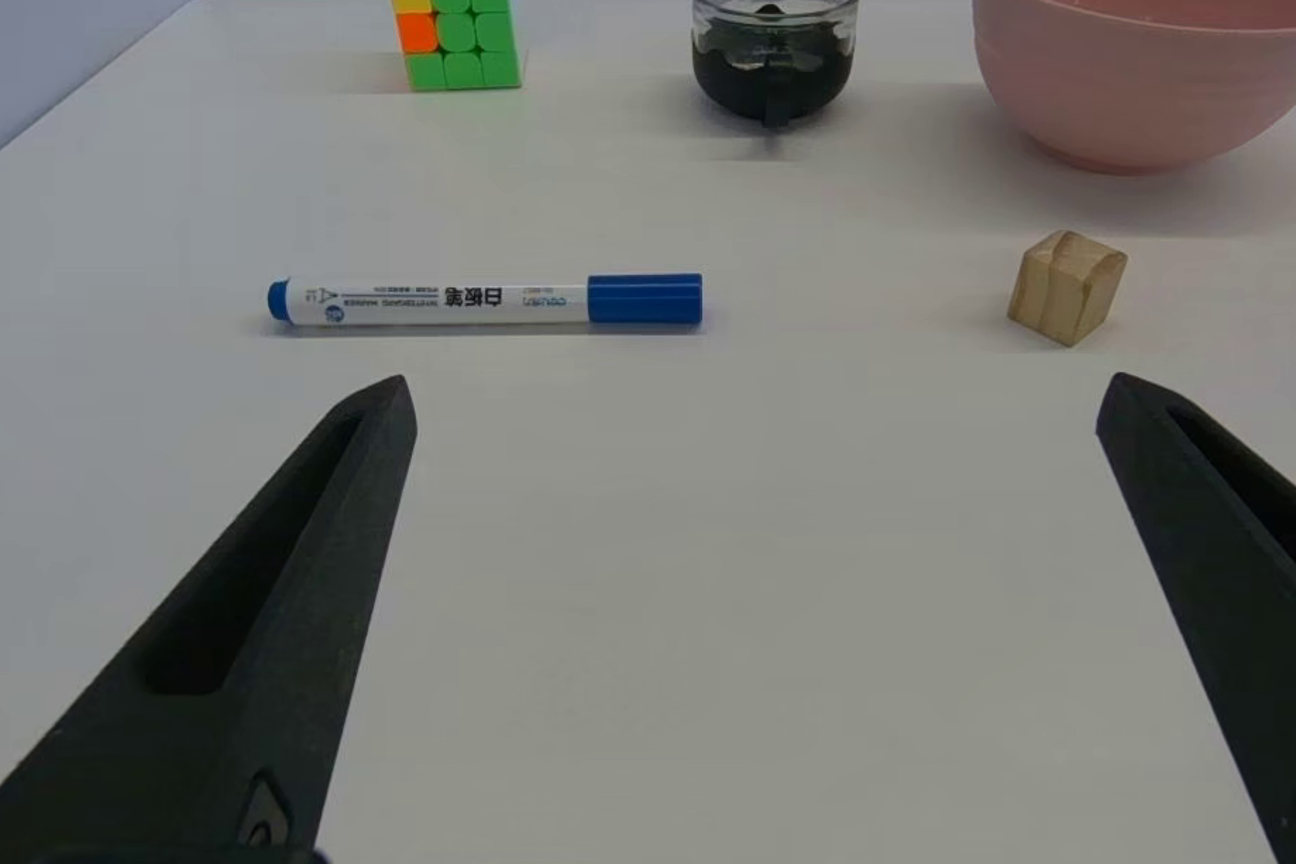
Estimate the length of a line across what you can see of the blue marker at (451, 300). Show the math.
True size ≈ 14.4 cm
Opposite edges: (268, 301), (701, 299)
Size in the image = √((701 - 268)² + (301 - 299)²) = 433 px
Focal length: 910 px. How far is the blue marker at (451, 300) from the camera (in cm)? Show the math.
Depth = focal length · true size / size in the image = 910 · 14.4 / 433 = 30.3 cm
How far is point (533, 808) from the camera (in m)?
0.183
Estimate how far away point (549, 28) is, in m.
0.534
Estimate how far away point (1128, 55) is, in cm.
32.8
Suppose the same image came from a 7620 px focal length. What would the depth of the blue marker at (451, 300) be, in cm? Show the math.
Depth = focal length · true size / size in the image = 7620 · 14.4 / 433 = 253.4 cm
